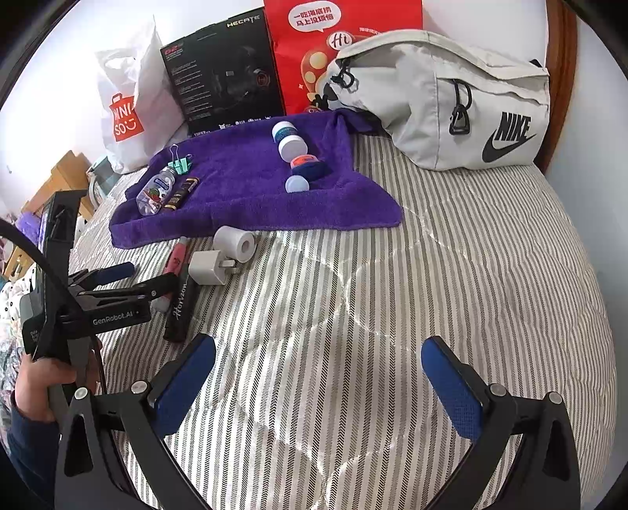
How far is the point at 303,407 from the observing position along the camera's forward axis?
0.478 ft

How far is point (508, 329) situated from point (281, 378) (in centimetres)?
18.9

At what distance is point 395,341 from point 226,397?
13.3 cm

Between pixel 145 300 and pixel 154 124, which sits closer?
pixel 145 300

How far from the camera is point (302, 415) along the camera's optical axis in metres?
0.14

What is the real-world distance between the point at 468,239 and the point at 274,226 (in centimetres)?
19.4

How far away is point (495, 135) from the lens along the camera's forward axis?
0.21 metres

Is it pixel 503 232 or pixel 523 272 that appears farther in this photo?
pixel 503 232

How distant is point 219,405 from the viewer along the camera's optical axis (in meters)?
0.15

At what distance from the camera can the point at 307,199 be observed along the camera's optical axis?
0.21m

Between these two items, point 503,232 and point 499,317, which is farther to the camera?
point 503,232

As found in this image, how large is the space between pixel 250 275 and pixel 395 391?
0.15 m

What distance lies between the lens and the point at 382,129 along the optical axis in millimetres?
338

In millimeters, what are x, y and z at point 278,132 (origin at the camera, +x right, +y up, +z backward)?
(-55, 185, -292)

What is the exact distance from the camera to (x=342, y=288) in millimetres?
194

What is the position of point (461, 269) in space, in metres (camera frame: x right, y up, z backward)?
(0.128, -0.002, -0.190)

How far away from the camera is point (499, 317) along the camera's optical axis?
16.1cm
